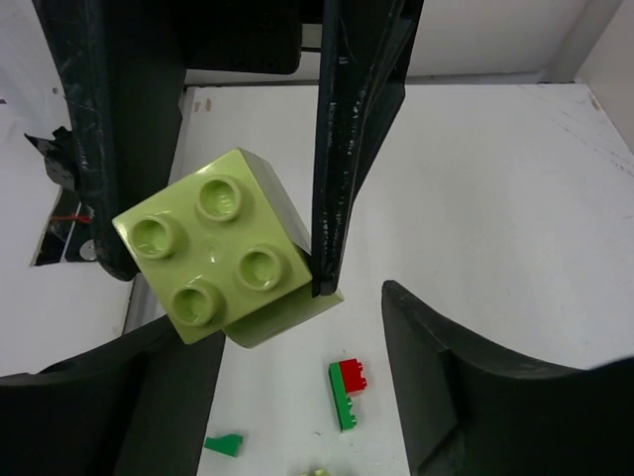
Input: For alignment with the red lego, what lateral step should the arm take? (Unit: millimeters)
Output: right by 38 millimetres
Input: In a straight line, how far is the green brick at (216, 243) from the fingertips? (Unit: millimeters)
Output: roughly 71 millimetres
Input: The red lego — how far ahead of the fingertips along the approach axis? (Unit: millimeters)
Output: roughly 74 millimetres
